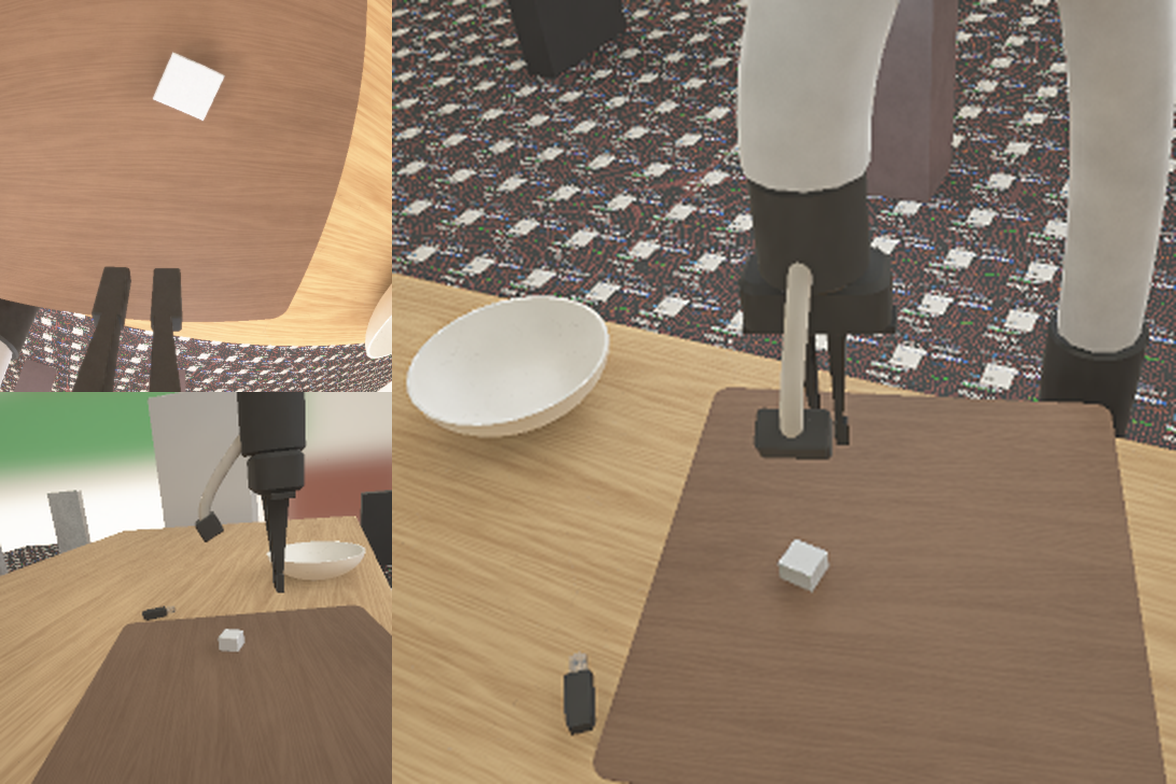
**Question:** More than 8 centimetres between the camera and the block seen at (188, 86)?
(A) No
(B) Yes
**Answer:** B

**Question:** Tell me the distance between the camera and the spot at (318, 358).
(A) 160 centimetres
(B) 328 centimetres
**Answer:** A

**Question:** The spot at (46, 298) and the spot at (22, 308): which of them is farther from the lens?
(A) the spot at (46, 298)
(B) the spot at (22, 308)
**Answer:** B

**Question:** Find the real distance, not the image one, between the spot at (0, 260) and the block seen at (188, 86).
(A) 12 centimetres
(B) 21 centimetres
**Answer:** B

